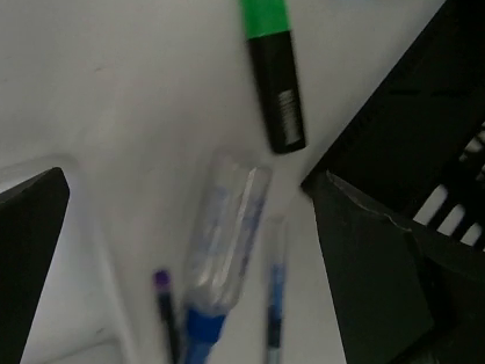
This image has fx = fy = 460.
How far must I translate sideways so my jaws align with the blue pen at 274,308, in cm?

right by 5 centimeters

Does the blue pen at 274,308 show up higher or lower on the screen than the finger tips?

lower

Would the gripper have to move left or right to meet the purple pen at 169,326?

left

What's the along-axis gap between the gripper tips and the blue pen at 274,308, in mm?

13 millimeters

